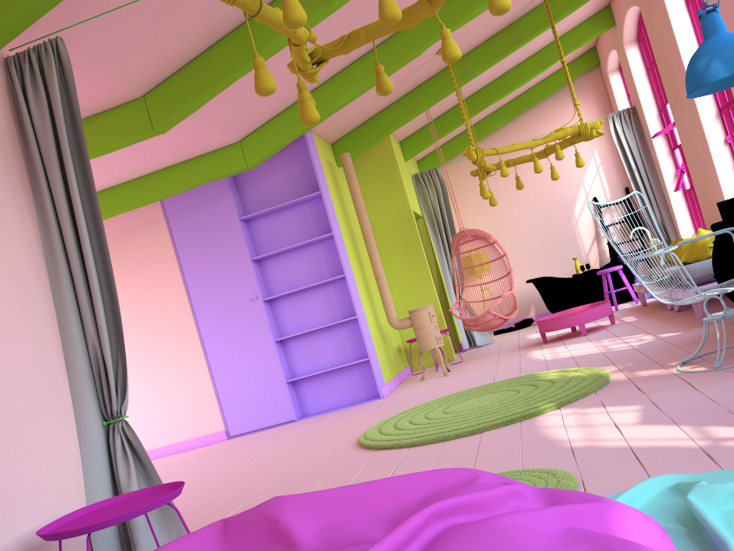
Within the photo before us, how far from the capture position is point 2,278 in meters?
3.54

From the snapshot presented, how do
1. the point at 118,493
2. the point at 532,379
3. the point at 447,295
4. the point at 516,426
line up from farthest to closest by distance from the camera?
1. the point at 447,295
2. the point at 532,379
3. the point at 516,426
4. the point at 118,493

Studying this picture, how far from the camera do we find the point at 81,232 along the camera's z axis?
3871 mm

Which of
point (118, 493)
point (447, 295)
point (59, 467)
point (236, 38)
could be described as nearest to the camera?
point (59, 467)

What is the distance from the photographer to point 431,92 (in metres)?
9.35

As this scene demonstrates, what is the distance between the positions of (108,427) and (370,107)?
5.99 meters

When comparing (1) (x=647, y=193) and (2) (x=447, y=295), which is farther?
(2) (x=447, y=295)

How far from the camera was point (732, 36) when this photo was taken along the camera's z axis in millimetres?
4869

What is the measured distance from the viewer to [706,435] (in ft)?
11.0

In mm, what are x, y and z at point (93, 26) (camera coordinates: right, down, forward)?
(-1626, -1478, 4582)

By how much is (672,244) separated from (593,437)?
239 inches

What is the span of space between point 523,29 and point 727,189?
9.63 feet

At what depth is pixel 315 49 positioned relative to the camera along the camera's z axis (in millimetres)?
4551

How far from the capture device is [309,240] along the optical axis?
840cm

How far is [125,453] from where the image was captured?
3844mm

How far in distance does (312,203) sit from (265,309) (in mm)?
1296

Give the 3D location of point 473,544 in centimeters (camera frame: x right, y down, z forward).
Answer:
(22, 56, 159)

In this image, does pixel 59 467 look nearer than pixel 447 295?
Yes

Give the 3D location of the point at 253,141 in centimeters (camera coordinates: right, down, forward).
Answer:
(-113, -133, 767)

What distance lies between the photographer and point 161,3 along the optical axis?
476 cm

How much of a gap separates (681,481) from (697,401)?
134 centimetres

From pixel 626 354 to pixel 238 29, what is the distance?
4004 mm

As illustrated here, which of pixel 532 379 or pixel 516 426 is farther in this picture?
pixel 532 379
